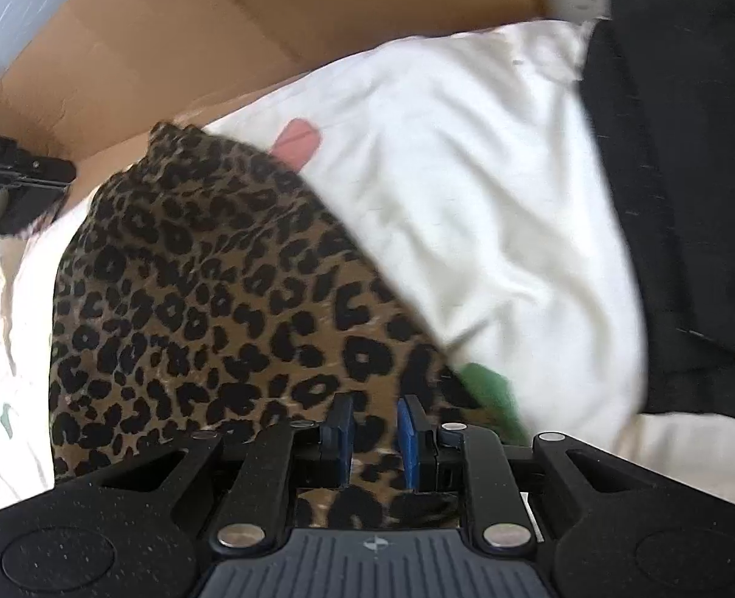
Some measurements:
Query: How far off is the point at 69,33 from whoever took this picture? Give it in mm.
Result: The point at 69,33 sits about 384 mm away.
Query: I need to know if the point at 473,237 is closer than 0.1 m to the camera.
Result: No.
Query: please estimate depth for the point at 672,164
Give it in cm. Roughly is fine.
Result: 16 cm from the camera.
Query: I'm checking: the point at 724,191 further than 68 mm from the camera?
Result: Yes.
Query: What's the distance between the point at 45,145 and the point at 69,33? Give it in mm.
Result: Roughly 323 mm in a straight line.
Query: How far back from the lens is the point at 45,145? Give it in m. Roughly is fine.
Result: Its depth is about 0.62 m.
